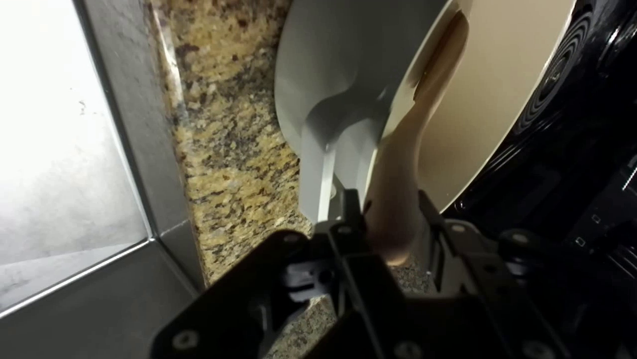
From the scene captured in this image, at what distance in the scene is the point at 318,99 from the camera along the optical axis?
21.2 centimetres

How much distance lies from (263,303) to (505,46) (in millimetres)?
341

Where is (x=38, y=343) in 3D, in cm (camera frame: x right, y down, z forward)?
(-28.4, 16.4, 36.7)

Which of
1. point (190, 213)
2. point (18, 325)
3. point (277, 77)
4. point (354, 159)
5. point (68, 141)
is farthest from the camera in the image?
point (18, 325)

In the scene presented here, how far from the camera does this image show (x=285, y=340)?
51.1 centimetres

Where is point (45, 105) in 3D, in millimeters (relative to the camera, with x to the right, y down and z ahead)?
(-230, -62, 305)

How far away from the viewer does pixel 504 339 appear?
0.238 feet

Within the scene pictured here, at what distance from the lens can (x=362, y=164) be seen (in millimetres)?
193

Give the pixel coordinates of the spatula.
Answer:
[421,109]

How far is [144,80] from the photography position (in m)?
0.241

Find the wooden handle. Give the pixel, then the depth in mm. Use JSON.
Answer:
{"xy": [398, 179], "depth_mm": 162}

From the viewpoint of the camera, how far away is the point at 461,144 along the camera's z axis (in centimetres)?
37.6

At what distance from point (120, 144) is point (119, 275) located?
0.538 ft

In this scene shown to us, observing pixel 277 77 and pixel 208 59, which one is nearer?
pixel 208 59

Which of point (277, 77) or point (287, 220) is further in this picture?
point (287, 220)

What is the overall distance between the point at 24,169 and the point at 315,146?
0.299 metres

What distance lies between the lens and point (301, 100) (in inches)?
9.04

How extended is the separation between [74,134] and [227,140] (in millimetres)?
177

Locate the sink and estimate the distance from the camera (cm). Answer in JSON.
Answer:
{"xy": [147, 124], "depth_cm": 28.9}

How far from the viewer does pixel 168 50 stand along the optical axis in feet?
0.644
